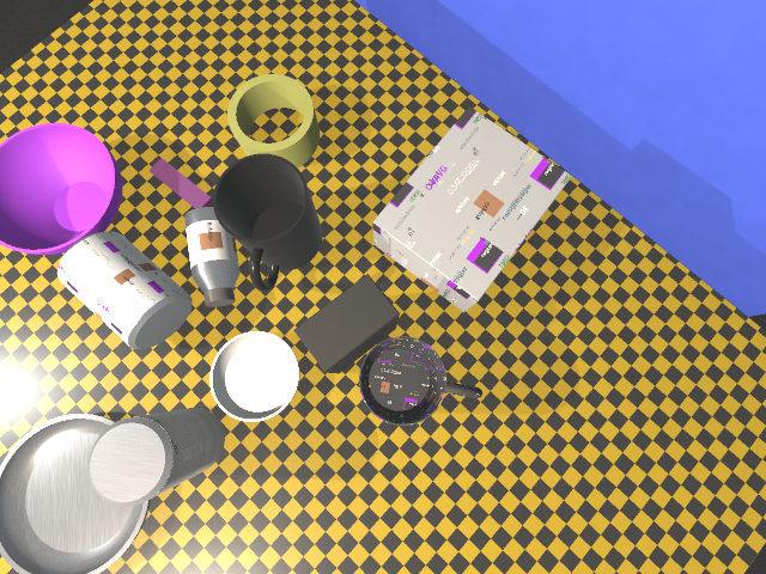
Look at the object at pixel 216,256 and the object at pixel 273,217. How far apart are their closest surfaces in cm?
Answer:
1.2
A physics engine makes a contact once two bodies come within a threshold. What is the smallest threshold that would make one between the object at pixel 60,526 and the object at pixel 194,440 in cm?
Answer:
1.0
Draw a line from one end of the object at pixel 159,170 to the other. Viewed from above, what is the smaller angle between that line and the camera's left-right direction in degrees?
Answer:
39
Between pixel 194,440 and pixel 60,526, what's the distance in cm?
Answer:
19.7
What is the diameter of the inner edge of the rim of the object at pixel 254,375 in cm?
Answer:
8.5
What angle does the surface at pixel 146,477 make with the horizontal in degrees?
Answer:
0
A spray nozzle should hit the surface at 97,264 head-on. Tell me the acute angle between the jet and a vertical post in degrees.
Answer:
11
